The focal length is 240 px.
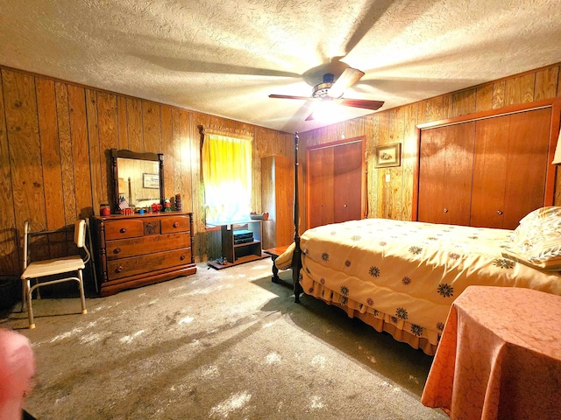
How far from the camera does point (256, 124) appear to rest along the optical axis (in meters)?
4.41

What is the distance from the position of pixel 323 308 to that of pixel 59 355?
2093mm

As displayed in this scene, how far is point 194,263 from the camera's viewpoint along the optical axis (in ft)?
10.9

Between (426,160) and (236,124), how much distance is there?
3.07m

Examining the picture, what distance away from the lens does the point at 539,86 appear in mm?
2543

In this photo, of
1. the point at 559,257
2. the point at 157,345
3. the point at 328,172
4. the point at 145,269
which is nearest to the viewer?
the point at 559,257

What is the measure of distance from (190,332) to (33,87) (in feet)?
10.1

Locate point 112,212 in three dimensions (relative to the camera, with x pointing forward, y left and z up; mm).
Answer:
(3094, 2186, -29)

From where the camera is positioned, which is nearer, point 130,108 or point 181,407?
point 181,407

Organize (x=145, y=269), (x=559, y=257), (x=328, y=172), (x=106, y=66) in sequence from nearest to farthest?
(x=559, y=257), (x=106, y=66), (x=145, y=269), (x=328, y=172)

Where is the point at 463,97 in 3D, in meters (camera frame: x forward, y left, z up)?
(3.04, -2.33, 1.44)

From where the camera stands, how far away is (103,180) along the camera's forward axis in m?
3.03

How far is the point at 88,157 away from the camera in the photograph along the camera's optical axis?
2.91 meters

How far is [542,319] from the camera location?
791 mm

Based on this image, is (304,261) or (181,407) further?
(304,261)

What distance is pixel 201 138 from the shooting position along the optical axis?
378 centimetres

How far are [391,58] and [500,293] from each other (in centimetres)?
225

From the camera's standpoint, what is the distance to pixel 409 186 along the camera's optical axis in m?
3.59

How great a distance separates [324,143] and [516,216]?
9.91ft

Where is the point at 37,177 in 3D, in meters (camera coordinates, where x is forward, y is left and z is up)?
(2.62, 2.68, 0.36)

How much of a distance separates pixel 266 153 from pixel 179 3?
121 inches

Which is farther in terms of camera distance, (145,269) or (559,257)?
(145,269)

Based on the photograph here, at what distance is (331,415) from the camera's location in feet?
4.01
